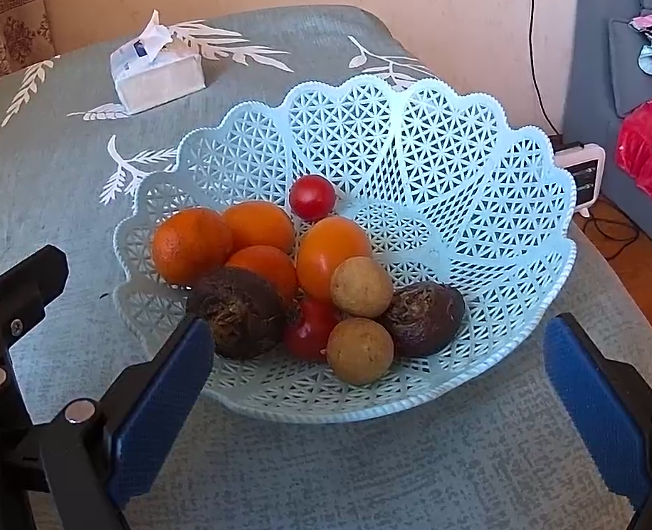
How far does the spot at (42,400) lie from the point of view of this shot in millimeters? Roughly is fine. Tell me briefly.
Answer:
Approximately 187 mm.
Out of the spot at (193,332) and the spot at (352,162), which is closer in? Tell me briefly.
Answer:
Closer: the spot at (193,332)
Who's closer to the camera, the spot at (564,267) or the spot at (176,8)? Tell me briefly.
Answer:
That's the spot at (564,267).
